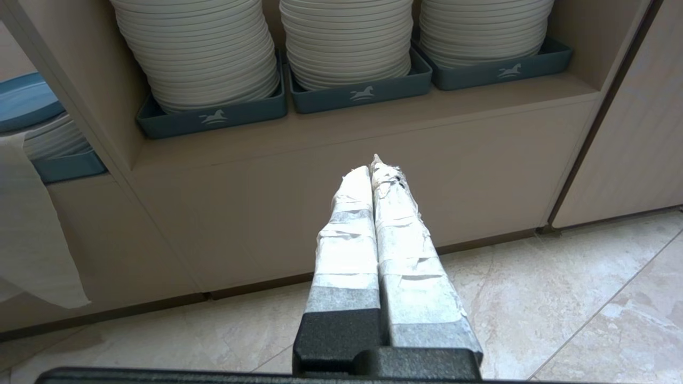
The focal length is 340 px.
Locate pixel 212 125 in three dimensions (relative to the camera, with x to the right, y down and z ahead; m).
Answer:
(-0.230, -0.123, 0.607)

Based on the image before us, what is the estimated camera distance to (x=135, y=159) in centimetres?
56.6

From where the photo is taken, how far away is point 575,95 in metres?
0.593

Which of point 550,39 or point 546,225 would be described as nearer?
point 550,39

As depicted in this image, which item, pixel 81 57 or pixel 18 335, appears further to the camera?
pixel 18 335

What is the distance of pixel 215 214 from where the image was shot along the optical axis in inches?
25.00

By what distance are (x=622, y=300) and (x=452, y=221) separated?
0.400 meters

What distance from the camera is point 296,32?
587 millimetres

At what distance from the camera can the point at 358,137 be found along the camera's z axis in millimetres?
577

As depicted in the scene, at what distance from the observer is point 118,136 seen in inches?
20.94

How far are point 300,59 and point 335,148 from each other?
0.180 meters

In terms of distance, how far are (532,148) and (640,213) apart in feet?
1.664

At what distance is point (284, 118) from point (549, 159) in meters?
0.526

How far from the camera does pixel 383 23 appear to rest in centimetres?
56.0

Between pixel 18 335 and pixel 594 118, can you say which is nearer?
pixel 594 118

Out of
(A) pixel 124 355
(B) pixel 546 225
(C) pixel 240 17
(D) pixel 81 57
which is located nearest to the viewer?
(D) pixel 81 57

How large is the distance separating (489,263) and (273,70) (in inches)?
25.61

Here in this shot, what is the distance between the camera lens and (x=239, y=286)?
792 millimetres

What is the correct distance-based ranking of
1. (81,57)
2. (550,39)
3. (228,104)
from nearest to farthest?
1. (81,57)
2. (228,104)
3. (550,39)

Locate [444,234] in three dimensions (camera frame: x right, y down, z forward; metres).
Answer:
(0.232, 0.090, 0.785)

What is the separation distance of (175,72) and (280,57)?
20.9 cm

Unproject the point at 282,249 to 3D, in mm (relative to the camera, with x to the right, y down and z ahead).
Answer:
(-129, 117, 732)

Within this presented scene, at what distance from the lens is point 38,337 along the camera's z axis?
790mm
